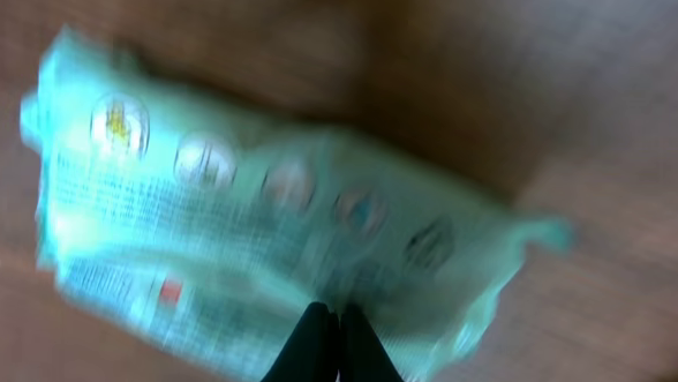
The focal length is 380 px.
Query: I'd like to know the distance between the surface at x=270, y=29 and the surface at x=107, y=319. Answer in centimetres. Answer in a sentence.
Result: The actual distance between the surface at x=270, y=29 and the surface at x=107, y=319 is close to 13.2 centimetres.
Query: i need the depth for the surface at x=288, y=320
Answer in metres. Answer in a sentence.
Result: The camera is separated from the surface at x=288, y=320 by 0.105 metres.
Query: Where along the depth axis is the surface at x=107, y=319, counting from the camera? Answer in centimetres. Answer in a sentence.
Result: The surface at x=107, y=319 has a depth from the camera of 14.9 centimetres.
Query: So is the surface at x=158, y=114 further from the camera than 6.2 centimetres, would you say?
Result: yep
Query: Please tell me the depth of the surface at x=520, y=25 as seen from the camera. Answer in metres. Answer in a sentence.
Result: Measured from the camera, the surface at x=520, y=25 is 0.082 metres away.
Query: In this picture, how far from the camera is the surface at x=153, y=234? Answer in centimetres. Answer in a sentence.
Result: Seen from the camera, the surface at x=153, y=234 lies at a depth of 10.2 centimetres.
